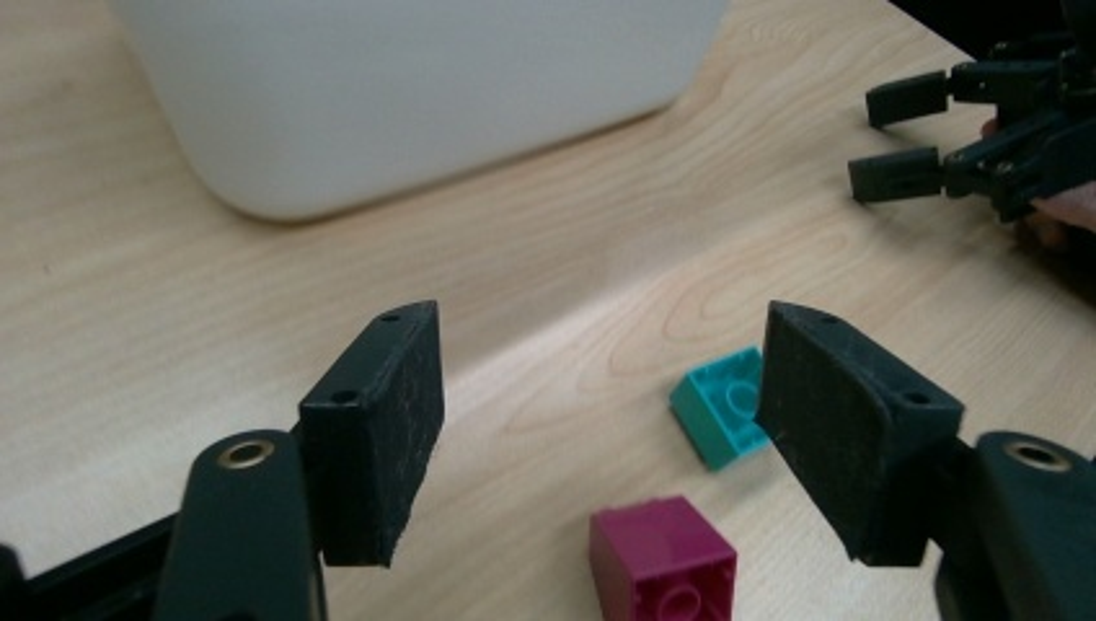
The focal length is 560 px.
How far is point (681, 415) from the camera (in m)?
0.198
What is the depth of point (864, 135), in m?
0.339
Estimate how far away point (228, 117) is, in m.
0.164
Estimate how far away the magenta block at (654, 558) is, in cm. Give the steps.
Real span ≈ 4.1 cm
Opposite edges: (590, 558), (735, 558)
Apparent span = 735 - 590 = 145 px
Depth = focal length × real span / apparent span = 560 × 4.1 / 145 = 15.8 cm
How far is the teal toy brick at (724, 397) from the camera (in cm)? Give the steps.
Real span ≈ 3.1 cm
Opposite edges: (708, 365), (752, 450)
Apparent span = √((752 - 708)² + (450 - 365)²) = 96 px
Depth = focal length × real span / apparent span = 560 × 3.1 / 96 = 18.1 cm
